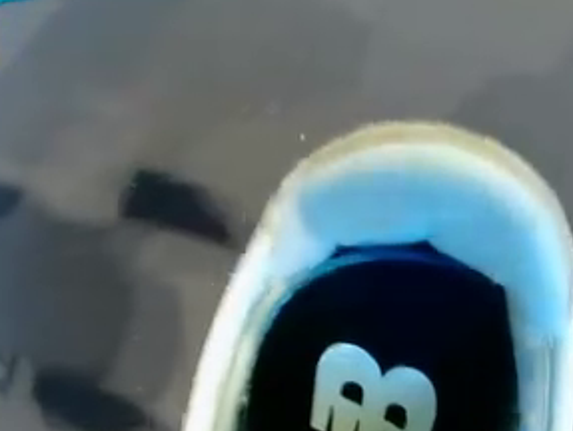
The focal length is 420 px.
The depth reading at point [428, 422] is 3 inches.
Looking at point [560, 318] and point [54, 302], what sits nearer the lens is point [560, 318].
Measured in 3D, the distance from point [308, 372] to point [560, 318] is 2 inches.
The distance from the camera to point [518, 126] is 7 inches.
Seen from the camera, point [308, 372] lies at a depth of 3 inches.
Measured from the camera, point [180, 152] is 8 inches away.
